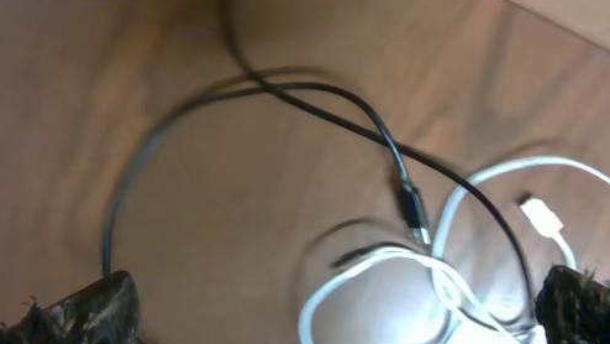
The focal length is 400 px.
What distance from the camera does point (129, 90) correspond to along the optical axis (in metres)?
0.278

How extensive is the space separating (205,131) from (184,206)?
52 millimetres

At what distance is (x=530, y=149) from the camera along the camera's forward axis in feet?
0.859

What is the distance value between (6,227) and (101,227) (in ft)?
0.215

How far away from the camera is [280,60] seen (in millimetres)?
270

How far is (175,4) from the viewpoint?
0.897 ft

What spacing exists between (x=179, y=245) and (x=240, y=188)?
57 millimetres

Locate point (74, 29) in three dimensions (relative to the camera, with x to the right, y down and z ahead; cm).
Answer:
(-15.5, -9.7, 27.8)

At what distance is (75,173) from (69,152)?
15mm

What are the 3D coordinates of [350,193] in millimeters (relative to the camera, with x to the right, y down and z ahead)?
(31, 15, 271)

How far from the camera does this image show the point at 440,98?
0.868ft

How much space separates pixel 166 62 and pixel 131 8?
43 millimetres

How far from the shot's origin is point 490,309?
0.268 meters

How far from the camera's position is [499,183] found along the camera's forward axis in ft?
0.867

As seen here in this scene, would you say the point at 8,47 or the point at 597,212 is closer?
the point at 597,212

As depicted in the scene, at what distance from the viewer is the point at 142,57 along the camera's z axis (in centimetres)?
27.6

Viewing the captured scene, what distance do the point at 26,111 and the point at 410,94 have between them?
26.1cm

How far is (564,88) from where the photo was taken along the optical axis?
259 mm

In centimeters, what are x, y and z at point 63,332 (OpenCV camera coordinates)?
(-4.2, 2.8, 7.2)
